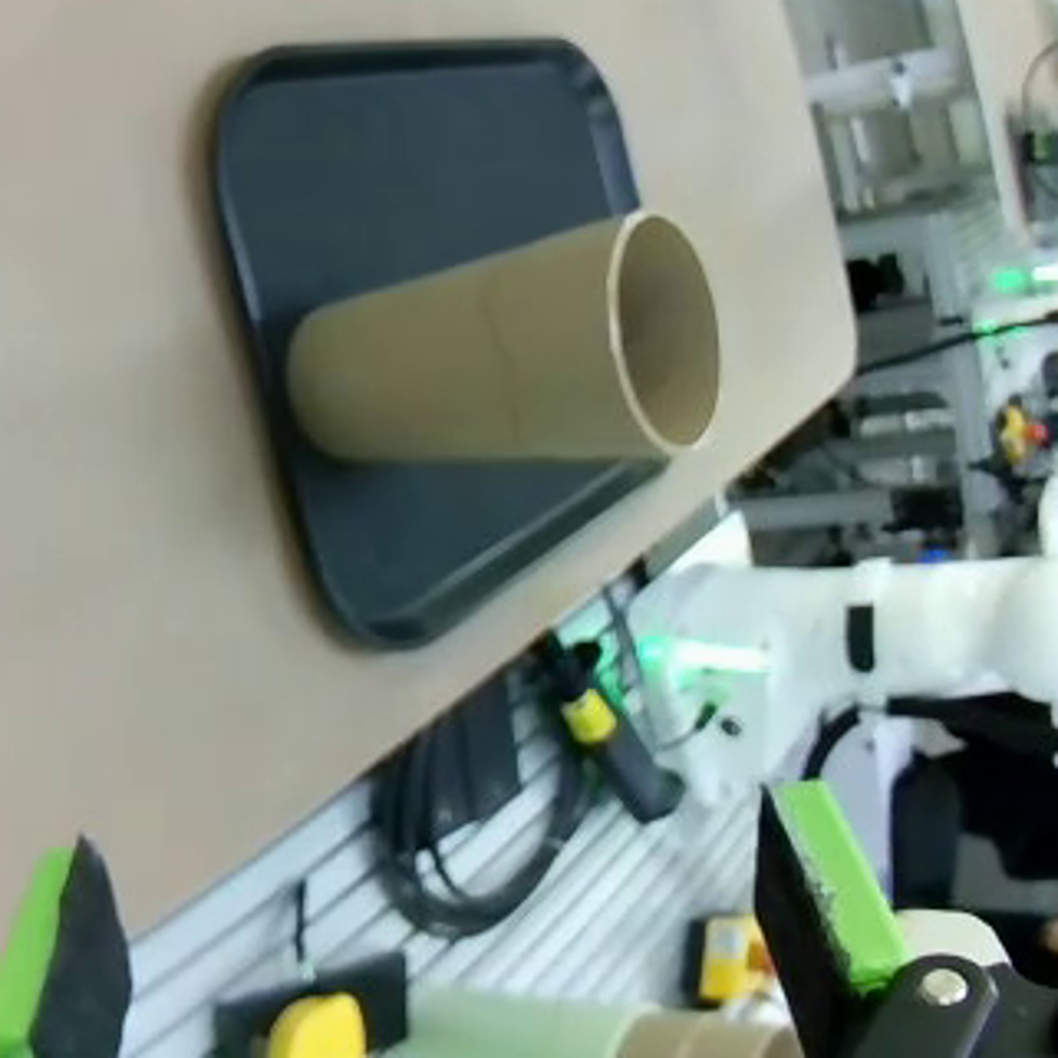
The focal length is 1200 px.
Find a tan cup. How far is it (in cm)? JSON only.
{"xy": [568, 347], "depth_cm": 38.5}
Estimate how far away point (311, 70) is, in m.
0.511
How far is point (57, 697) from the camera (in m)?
0.390
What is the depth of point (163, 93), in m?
0.454
